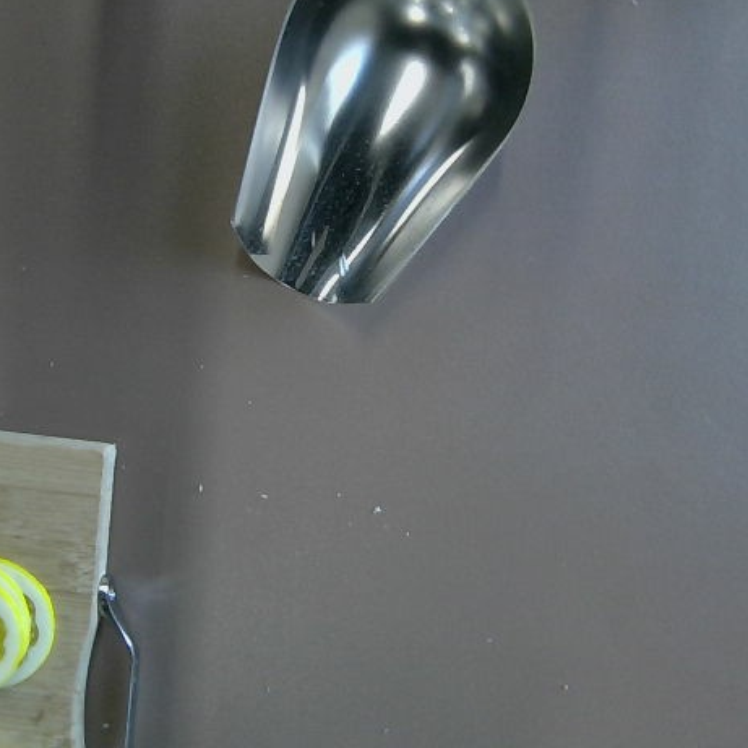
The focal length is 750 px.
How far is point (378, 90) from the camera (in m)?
0.304
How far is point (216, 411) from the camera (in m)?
0.339
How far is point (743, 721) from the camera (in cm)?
34.9
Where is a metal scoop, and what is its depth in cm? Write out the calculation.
Pixel: (382, 124)
Edges: (264, 92), (492, 157)
Apparent size = √((492 − 264)² + (157 − 92)²) = 237 px
Real size ≈ 9.3 cm
Depth = focal length × real size / apparent size = 750 × 9.3 / 237 = 29.4 cm
